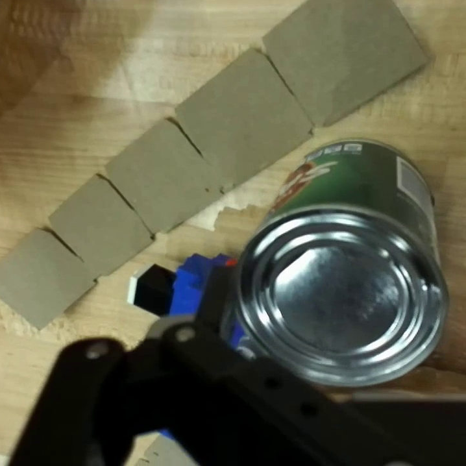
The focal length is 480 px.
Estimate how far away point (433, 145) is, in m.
0.194
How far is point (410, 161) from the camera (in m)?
0.194
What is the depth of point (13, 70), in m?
0.224
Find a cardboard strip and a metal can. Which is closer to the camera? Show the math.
Cardboard strip: at (37, 278), depth ≈ 27.8 cm
Metal can: at (341, 293), depth ≈ 14.6 cm
Depths: 14.6 < 27.8
Answer: metal can
